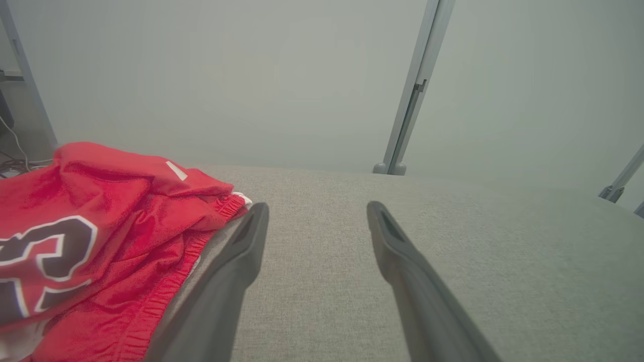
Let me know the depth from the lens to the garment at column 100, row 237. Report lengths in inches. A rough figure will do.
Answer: 6
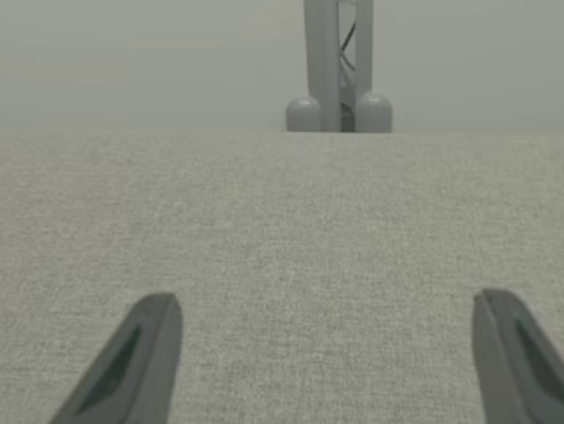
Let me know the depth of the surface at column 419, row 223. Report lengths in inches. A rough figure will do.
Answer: 13
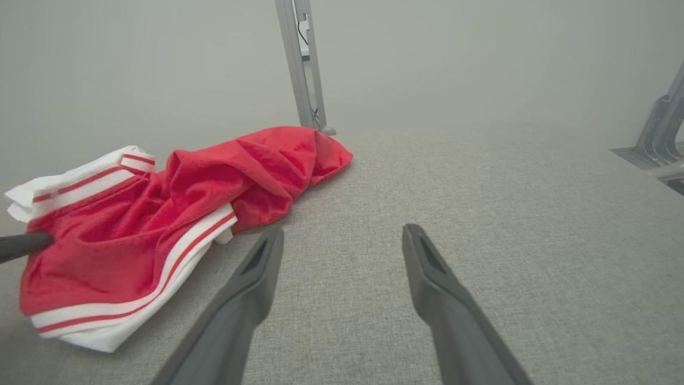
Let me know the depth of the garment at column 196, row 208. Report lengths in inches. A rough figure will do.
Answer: 8
